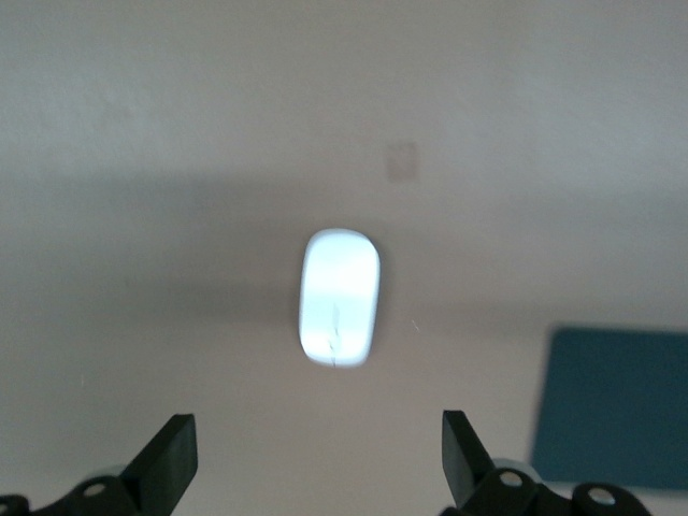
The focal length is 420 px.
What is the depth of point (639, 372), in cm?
35.9
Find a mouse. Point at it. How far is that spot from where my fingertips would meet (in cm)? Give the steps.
Where the fingertips would meet: at (321, 420), depth ≈ 16.4 cm
Mouse: at (339, 298), depth ≈ 34.4 cm
Forward = object depth - fingertip depth = 34.4 - 16.4 = 18.0 cm
Right of the fingertips ≈ 0.4 cm
Down from the fingertips ≈ -3.3 cm
Straight-line distance = √(forward² + right² + down²) = √(18.0² + 0.4² + (-3.3)²) = 18.3 cm
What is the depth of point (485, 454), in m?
0.12
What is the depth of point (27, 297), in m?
0.36
